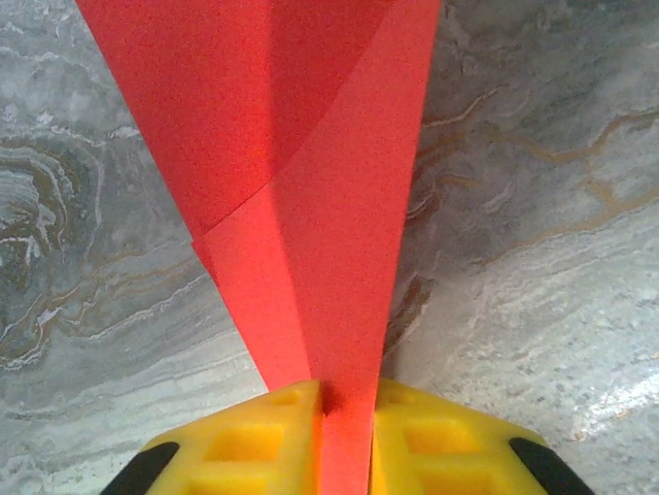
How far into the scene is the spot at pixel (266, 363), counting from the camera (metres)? About 0.110 m
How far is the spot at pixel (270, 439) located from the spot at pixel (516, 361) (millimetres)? About 58 mm
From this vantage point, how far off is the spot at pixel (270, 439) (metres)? About 0.071 m
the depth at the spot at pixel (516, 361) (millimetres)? About 93 mm
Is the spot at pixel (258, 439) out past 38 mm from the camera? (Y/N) Y
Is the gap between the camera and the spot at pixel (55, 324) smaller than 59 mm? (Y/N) N
